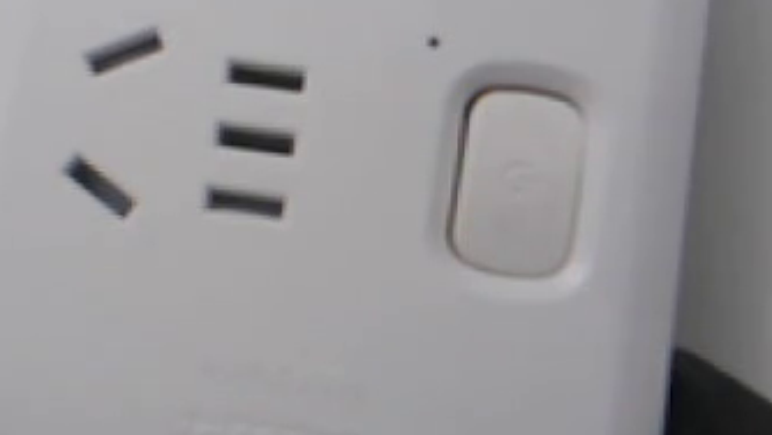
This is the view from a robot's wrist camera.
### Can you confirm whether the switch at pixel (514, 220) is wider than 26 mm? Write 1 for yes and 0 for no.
0

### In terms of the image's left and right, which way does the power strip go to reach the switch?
right

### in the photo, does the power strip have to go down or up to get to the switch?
up

